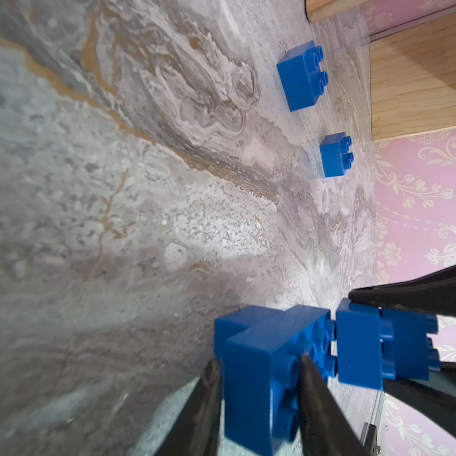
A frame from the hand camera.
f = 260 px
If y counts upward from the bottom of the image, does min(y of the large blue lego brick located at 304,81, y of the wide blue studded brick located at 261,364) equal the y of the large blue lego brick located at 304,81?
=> no
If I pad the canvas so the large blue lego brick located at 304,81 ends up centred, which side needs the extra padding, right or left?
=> right
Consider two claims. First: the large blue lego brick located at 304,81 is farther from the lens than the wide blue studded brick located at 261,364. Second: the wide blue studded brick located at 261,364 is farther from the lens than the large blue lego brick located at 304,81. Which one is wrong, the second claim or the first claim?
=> the second claim
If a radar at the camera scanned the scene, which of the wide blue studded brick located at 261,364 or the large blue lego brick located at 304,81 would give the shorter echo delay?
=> the wide blue studded brick
